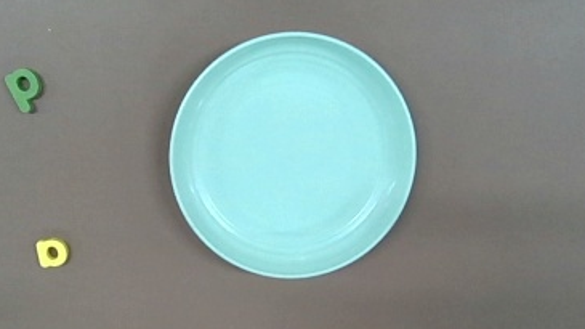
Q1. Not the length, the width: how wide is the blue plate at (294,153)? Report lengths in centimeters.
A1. 19.7 cm

